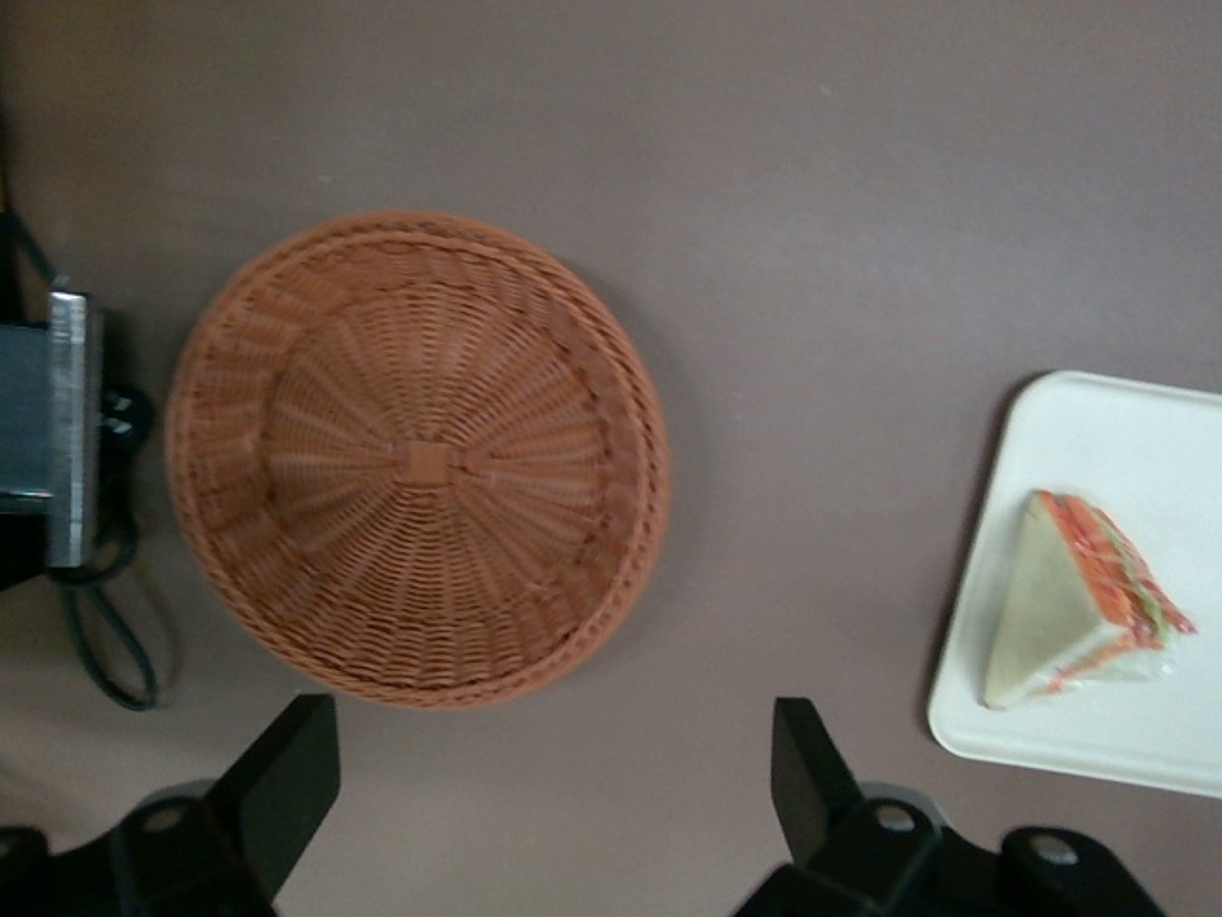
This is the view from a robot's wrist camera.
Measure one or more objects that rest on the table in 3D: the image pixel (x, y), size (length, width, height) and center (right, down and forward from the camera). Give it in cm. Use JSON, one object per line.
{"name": "brown wicker basket", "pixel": [415, 457], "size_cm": [28.3, 28.2, 6.0], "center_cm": [-11.2, 0.5, 45.4]}

